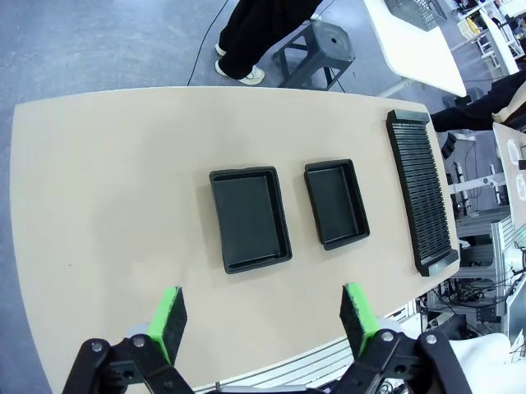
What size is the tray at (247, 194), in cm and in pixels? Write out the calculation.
True size: about 18.9 cm
Opposite edges: (241, 169), (259, 267)
Size in the image = sqrt((259 - 241)^2 + (267 - 169)^2) = 100 px
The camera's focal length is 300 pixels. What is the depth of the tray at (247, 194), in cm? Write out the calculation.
Distance from the camera = focal length * true size / size in the image = 300 * 18.9 / 100 = 56.7 cm
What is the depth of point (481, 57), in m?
3.48
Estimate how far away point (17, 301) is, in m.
1.00
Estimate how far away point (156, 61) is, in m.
1.45
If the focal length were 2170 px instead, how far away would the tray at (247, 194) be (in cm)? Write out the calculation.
Distance from the camera = focal length * true size / size in the image = 2170 * 18.9 / 100 = 410.1 cm
